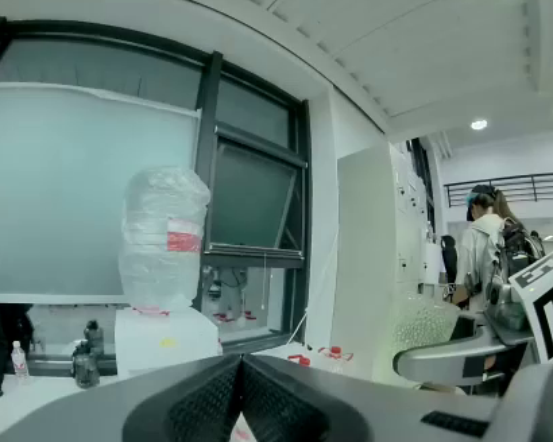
1. What distance is the surface at (193, 84) from the camera at, in metres? Reply in plain English.
1.38m or so.
2. What's the z-distance of the surface at (354, 275) from the camera, in metres? Reply in plain English.
Somewhere near 1.35m.
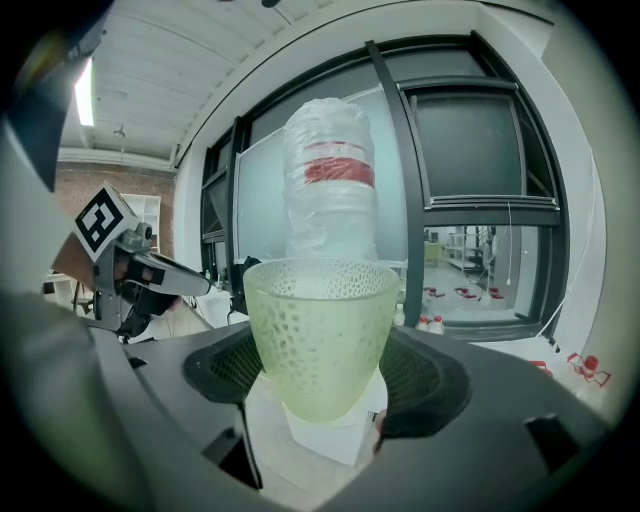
3. What distance is the surface at (357, 220) from the camera at, in metres? Reply in plain English.
0.32m or so.
4. What's the z-distance of the surface at (331, 248) from the camera, in metres? Reply in plain English.
Somewhere near 0.31m.
